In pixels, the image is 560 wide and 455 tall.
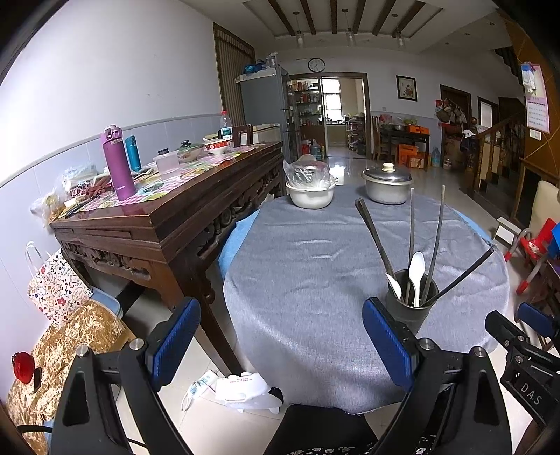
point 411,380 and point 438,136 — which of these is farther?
point 438,136

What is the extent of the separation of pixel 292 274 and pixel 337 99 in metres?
5.087

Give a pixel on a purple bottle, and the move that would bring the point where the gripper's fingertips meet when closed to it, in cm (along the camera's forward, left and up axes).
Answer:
[117,164], offset (30.5, 44.1, 24.3)

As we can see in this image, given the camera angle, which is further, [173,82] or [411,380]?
[173,82]

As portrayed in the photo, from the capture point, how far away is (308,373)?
0.963 feet

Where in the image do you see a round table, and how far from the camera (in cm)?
(315,262), 49.7 cm

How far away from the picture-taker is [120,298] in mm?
1148

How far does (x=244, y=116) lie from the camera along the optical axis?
9.413 ft

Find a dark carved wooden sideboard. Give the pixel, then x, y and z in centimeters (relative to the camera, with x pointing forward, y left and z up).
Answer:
(168, 224), at (39.7, 22.7, 3.3)

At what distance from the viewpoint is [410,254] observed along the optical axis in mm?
284

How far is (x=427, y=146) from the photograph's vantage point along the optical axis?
3219 mm

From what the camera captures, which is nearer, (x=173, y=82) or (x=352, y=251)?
(x=352, y=251)

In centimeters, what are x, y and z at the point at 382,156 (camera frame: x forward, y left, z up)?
(408.0, -225.5, 183.5)

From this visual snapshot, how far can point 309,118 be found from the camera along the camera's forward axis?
4289 mm

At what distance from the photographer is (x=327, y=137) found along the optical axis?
444.8 cm

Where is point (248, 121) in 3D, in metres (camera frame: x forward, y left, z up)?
(2.891, 0.475, 1.809)

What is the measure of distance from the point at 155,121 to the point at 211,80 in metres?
1.163

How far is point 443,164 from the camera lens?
140.00 inches

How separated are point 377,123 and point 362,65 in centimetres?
143.0

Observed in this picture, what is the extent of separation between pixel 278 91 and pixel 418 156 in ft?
9.975
